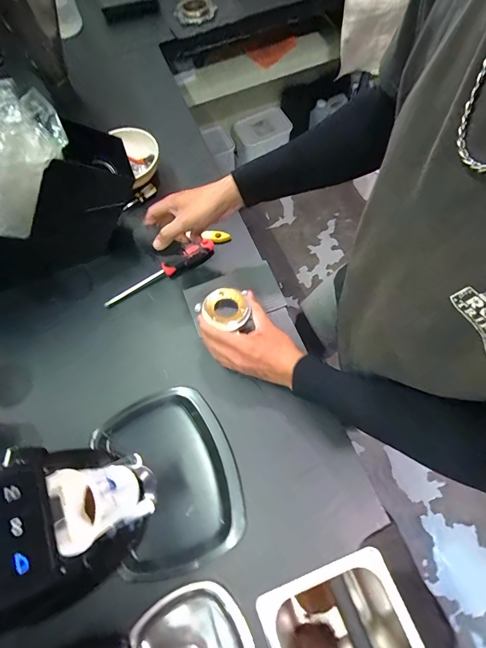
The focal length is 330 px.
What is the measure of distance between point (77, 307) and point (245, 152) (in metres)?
1.628

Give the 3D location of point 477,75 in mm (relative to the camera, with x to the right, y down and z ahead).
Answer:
(133, -140, 187)

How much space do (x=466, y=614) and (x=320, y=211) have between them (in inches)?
69.91

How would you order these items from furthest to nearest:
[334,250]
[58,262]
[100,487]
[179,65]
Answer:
[334,250] > [179,65] > [58,262] > [100,487]

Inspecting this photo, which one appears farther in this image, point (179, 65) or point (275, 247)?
point (275, 247)

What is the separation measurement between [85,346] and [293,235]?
1.380 metres

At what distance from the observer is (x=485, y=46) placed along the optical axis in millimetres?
183

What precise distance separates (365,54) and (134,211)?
1.005m

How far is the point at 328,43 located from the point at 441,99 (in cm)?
133.9

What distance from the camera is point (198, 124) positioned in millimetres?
1561

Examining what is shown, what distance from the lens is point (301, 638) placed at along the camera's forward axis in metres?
0.502

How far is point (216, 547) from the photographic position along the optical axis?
0.456 meters

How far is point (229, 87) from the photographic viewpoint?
1.230m

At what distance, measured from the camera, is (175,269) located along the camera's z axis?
61.3 cm

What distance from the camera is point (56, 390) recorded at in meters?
0.595

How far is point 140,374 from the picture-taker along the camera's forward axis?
0.648 metres

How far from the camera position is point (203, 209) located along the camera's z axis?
0.463 metres

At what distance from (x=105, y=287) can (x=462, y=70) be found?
0.571 meters

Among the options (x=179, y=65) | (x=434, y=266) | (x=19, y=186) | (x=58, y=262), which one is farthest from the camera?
(x=179, y=65)

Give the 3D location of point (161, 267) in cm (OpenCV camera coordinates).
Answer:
(-15.4, -10.7, 62.3)

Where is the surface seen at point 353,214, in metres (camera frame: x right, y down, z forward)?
(0.596, -0.588, 1.788)

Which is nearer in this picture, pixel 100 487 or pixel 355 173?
pixel 100 487

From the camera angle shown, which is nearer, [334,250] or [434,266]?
[434,266]
